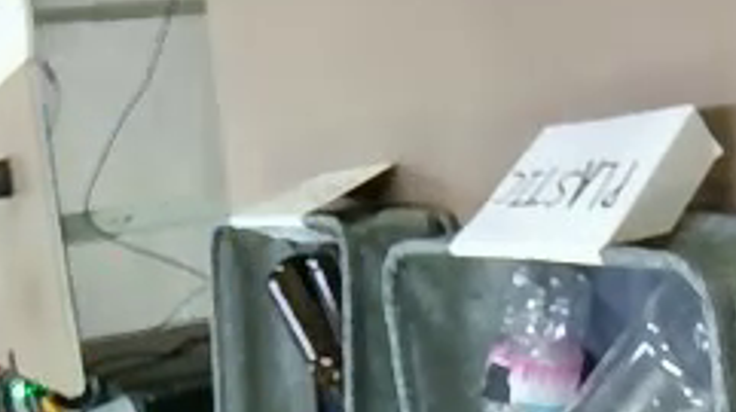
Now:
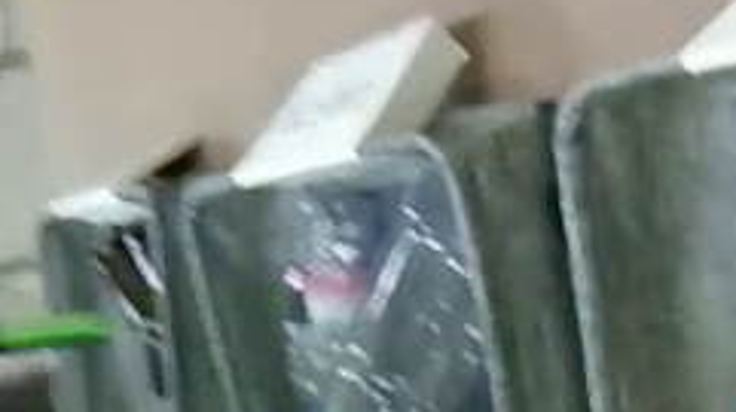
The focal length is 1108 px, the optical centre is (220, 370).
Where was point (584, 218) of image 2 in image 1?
out of view
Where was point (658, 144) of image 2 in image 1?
out of view
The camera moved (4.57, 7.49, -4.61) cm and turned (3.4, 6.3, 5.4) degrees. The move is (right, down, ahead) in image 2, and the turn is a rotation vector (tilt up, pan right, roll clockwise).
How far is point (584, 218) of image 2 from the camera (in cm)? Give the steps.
In image 1: out of view, so can't triangulate
Depth by eye: about 43.4 cm
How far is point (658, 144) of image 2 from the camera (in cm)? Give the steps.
In image 1: out of view, so can't triangulate
Depth by eye: about 44.9 cm
